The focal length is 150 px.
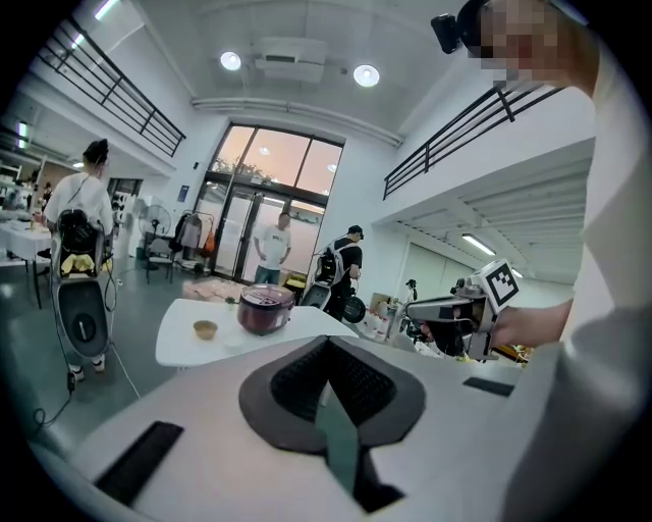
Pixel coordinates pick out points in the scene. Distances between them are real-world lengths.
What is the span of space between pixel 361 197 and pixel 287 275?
2619mm

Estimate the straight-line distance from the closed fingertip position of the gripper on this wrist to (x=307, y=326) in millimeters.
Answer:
1040

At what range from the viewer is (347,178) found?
11.766ft

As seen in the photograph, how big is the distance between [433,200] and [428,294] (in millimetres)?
3320

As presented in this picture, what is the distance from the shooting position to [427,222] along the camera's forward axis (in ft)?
10.395

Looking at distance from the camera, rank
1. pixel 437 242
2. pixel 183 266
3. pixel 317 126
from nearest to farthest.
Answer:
pixel 183 266, pixel 317 126, pixel 437 242

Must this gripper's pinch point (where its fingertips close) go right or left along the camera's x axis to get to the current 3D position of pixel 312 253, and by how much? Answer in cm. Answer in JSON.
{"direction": "left", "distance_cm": 40.1}

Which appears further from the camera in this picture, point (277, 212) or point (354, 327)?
point (277, 212)

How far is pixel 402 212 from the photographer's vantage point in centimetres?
263.4

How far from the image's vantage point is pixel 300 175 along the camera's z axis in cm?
371.5

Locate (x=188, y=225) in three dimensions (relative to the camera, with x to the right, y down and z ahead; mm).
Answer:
(-3285, -831, 2876)

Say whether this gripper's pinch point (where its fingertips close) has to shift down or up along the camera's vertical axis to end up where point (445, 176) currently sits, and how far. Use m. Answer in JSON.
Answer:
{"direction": "up", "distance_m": 1.148}

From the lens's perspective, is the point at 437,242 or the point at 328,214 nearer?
the point at 328,214

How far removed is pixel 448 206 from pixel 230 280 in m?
4.811

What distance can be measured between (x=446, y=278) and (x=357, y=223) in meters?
3.493

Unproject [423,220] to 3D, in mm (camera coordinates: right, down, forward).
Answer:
(2181, -919, 3142)

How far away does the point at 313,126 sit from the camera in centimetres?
331.2

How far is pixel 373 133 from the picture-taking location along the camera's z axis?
3.312 m

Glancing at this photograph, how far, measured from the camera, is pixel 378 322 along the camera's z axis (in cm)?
297.5

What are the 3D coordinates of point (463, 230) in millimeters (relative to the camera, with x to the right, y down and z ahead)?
(2992, -664, 2741)

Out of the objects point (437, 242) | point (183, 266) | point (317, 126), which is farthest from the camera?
point (437, 242)

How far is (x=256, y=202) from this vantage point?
3.608m

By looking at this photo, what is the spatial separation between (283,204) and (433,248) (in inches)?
173.49

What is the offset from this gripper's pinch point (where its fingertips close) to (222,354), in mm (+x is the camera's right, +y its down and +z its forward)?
(-451, 340, 406)

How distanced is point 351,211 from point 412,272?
236.2 cm

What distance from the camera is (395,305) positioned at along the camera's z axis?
354.0cm

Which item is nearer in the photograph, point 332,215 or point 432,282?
point 332,215
